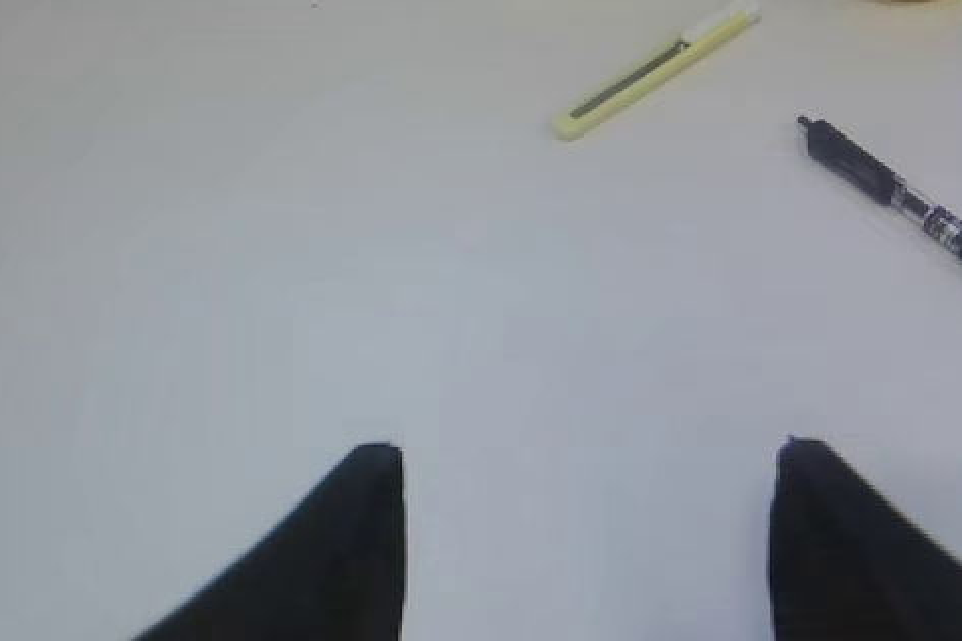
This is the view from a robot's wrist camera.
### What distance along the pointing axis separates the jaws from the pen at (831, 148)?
The pen at (831, 148): 12.8 inches.

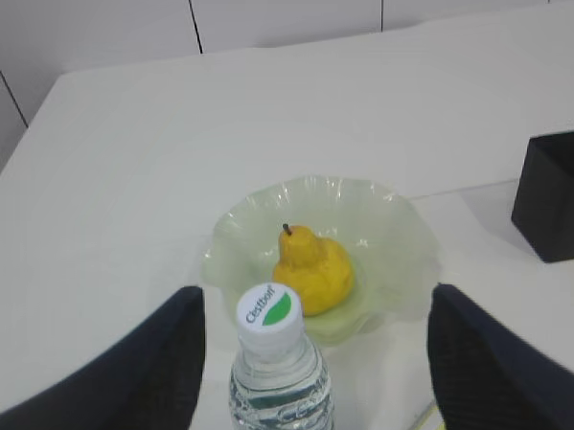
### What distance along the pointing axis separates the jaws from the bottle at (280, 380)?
The bottle at (280, 380): 3.4 inches.

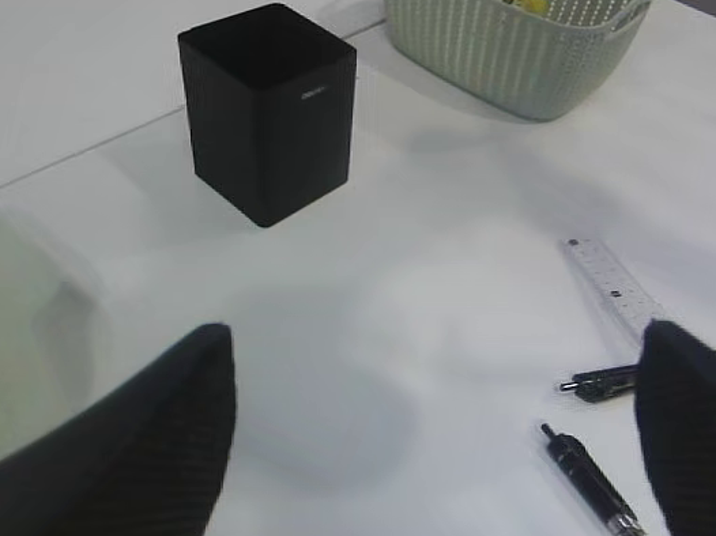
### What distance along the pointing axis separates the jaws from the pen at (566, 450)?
The pen at (566, 450): 6.1 inches.

